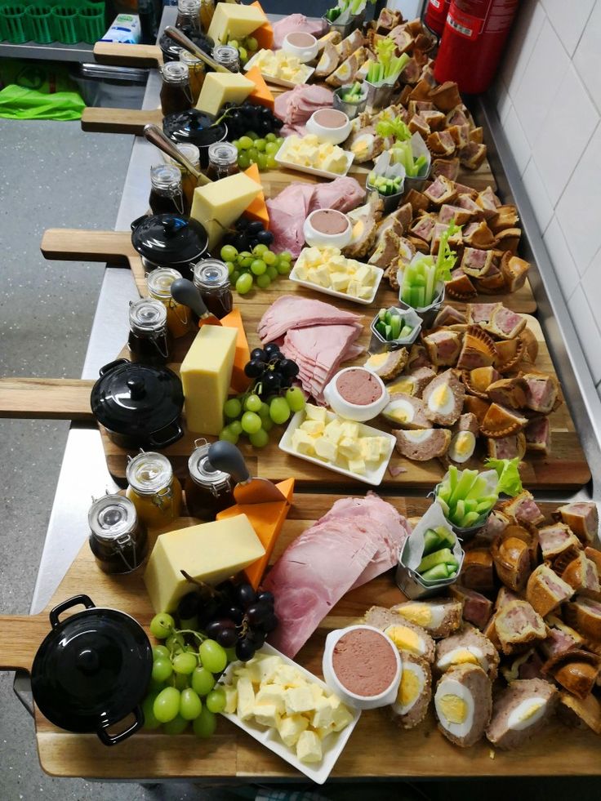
Q1. How much is the distance from the black pot lid at pixel (x=91, y=667) to the wedge of orange cheese at pixel (x=264, y=526)? (in millimetres) Leave out the unit.
A1. 216

Q2. How far is it from the white bowl at pixel (x=341, y=688) over to the spot at pixel (x=432, y=391)? (in millimetres) Leave out the unit.
A2. 376

Q3. Tell me the distance from the viewpoint to the white rectangular plate at pixel (x=275, y=740). (in millimetres) Leave out the unit.
A3. 875

Q4. What is the direct line distance between the white rectangular plate at pixel (x=275, y=740) and the folded ham slice at pixel (x=332, y=564)? (in millimetres) Leave out the unit.
A4. 174

Q5. Quick one: depth of the spot at pixel (x=432, y=391)? (in millimetres) Leave out the unit.
A5. 1124

Q6. Between the spot at pixel (x=239, y=190) and the spot at pixel (x=534, y=684), how far is it? (in millimetres) Leave out the unit.
A6. 661

